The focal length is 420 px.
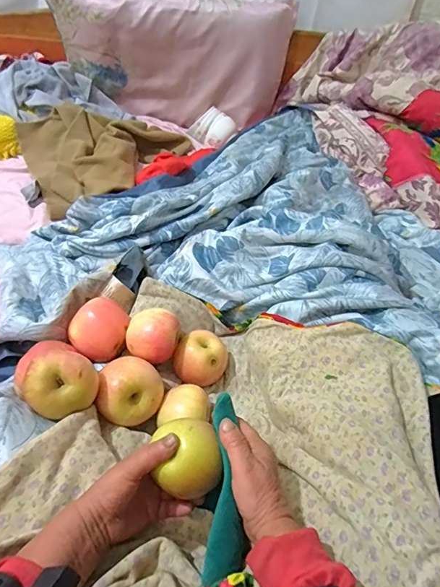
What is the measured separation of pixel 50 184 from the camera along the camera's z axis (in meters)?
1.028

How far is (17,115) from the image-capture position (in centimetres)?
116.5

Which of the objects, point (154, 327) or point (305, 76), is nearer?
point (154, 327)

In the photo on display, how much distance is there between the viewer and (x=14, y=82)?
46.96 inches

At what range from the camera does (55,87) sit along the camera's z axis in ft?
4.013

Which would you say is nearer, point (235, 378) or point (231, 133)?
point (235, 378)

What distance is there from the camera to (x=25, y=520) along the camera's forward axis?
39.7 cm

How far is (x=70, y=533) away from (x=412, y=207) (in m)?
1.056

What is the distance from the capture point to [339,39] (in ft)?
4.307

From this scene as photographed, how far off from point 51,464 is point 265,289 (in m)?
0.442

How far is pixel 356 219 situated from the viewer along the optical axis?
1021mm

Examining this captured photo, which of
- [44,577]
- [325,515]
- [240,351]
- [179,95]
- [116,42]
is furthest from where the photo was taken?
[179,95]

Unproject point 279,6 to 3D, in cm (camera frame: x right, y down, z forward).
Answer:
(17.6, -84.2, 122.7)

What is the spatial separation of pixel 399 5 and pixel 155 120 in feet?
2.839

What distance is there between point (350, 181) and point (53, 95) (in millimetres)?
894

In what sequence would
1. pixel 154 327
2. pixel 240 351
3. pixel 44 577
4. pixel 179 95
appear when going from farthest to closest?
1. pixel 179 95
2. pixel 240 351
3. pixel 154 327
4. pixel 44 577

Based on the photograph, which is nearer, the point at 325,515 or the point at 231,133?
the point at 325,515

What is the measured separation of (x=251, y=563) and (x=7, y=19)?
1.629 metres

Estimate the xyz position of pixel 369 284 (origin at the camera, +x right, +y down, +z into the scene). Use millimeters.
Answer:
(252, -16, 702)

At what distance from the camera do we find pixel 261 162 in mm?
1033

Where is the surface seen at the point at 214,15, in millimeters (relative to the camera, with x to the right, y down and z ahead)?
(-17, -806, 1210)

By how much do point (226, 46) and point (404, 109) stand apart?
556 mm

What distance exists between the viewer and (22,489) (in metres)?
0.414
